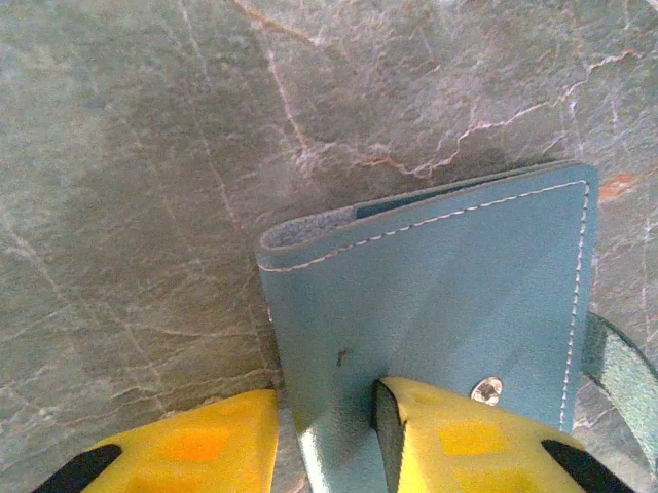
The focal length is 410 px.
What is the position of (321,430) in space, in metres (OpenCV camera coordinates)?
(-0.001, 0.039, 0.085)

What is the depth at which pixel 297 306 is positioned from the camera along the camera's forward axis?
7.1cm

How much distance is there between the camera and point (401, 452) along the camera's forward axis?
0.225 ft

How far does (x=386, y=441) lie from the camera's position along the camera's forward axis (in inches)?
3.22

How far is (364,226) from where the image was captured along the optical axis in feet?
0.233

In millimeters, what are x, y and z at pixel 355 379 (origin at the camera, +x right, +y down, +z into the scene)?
(6, 27, 82)

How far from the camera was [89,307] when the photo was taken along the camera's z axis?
7.4 cm

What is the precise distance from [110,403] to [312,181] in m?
0.061

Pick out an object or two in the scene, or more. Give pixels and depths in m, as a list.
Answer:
- small metal snap (487,389): 0.097 m

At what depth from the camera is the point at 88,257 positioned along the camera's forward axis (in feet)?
0.233

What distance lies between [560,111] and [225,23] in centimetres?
7.5

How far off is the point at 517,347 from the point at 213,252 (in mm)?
73

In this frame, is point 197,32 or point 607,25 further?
point 607,25

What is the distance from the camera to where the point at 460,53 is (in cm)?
7.9

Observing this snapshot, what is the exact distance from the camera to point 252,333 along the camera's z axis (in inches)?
3.39

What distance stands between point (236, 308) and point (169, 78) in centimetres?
4.4

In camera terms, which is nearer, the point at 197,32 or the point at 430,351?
the point at 197,32

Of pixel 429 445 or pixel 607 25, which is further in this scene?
pixel 607 25
